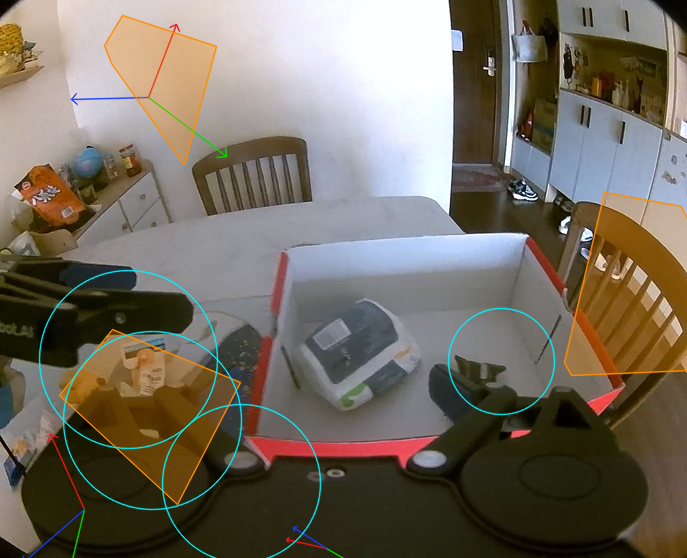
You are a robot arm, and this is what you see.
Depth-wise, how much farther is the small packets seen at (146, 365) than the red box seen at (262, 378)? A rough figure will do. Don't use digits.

Twelve centimetres

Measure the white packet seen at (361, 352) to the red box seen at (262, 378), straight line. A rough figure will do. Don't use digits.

Twelve centimetres

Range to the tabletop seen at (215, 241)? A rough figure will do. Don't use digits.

Fifty-nine centimetres

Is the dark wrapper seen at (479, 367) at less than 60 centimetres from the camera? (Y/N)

Y

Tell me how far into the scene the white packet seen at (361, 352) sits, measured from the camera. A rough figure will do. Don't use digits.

Thirty centimetres

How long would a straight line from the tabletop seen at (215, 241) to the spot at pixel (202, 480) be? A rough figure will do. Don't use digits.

Sixty centimetres

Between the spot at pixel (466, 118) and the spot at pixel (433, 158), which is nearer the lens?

The spot at pixel (433, 158)

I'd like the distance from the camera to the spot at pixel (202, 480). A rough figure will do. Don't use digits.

Five centimetres

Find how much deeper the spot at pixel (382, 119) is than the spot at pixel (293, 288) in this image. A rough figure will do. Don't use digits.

Seventy-six centimetres

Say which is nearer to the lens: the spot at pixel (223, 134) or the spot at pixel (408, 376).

The spot at pixel (408, 376)

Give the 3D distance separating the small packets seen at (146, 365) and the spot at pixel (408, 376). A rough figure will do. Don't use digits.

Thirty-one centimetres

